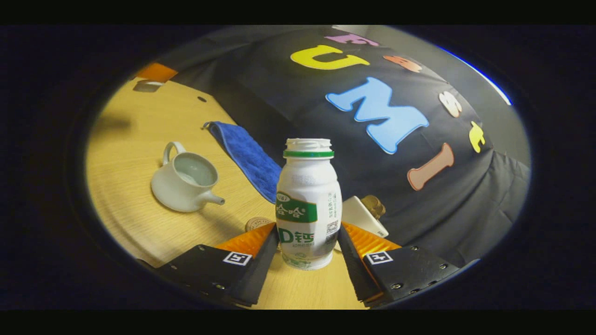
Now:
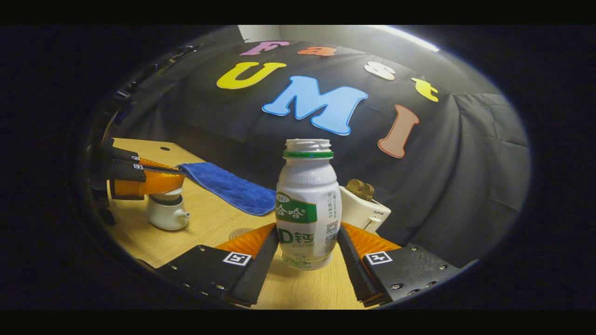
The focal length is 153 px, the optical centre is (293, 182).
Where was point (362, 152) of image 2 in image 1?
[393, 174]
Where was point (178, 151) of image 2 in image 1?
[214, 106]
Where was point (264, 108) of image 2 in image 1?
[328, 96]
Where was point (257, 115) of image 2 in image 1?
[317, 100]
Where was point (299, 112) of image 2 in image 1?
[360, 115]
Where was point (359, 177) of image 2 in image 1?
[379, 197]
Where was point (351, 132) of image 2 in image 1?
[396, 153]
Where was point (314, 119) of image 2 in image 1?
[370, 126]
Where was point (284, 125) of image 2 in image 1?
[339, 120]
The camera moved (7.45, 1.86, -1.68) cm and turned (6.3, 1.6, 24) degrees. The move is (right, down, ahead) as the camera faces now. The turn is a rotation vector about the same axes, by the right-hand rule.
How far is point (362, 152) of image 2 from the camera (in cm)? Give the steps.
Match in image 1: (393, 174)
Lens distortion: too large to triangulate
Depth by eye ≈ 53.2 cm
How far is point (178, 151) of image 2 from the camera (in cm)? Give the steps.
Match in image 1: (214, 106)
Lens distortion: too large to triangulate
Depth by eye ≈ 55.5 cm
